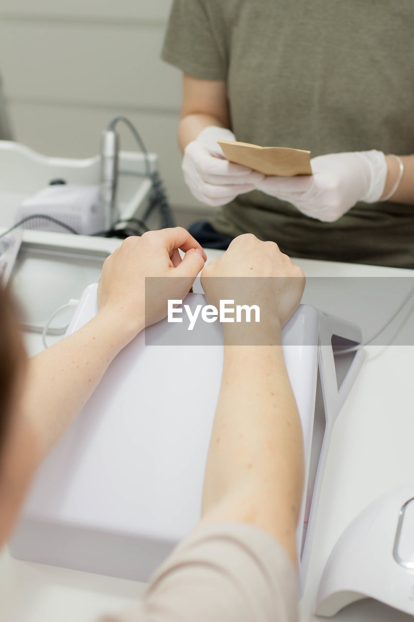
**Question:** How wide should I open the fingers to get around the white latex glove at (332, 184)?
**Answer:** 0.081m

